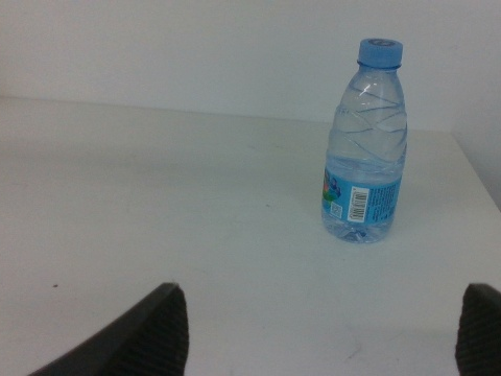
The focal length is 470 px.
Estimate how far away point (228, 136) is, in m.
0.58
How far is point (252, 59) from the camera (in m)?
0.61
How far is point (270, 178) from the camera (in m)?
0.50
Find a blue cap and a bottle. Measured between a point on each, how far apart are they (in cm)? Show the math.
Blue cap: pixel (381, 50), depth ≈ 34.8 cm
Bottle: pixel (367, 134), depth ≈ 36.7 cm
Difference across the image ≈ 5.9 cm
Depth difference = 36.7 − 34.8 = 1.9 cm
Total distance = √(difference across the image² + depth difference²) = √(5.9² + 1.9²) = 6.2 cm
